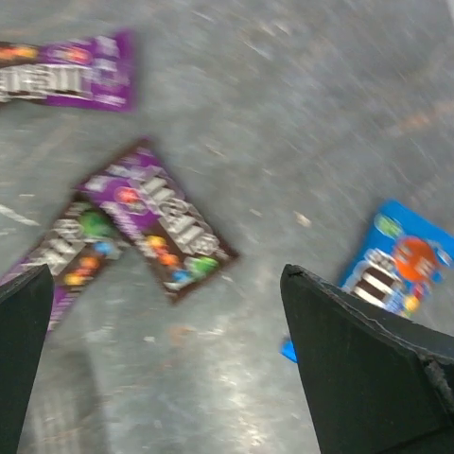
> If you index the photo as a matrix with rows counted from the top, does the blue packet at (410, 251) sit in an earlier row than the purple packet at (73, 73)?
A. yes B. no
B
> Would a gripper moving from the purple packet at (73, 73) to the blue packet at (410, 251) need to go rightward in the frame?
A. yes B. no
A
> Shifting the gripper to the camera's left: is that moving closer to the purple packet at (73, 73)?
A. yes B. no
A
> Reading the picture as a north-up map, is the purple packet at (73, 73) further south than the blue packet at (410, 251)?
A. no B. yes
A
